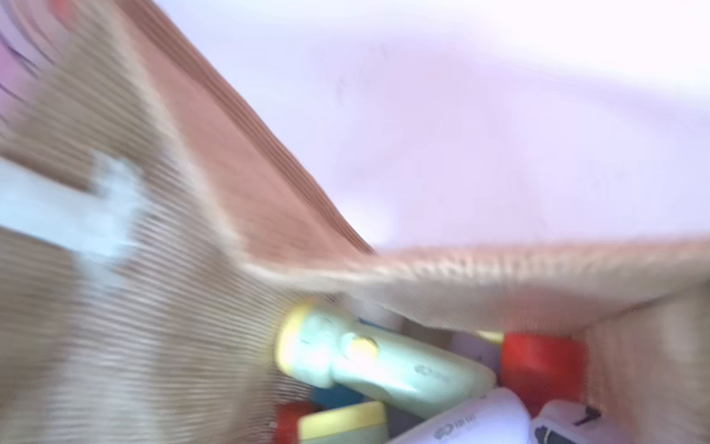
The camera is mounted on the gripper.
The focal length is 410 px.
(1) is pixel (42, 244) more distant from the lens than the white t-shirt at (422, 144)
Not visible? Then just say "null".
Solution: null
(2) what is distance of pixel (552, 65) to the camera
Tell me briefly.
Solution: About 330 millimetres.
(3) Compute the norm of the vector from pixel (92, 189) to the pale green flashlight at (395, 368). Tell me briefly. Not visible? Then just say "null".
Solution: Approximately 145 millimetres.
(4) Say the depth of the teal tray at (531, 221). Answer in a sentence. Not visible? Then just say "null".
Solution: null
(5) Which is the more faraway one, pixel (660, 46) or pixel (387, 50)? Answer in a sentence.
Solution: Pixel (387, 50) is the farther one.
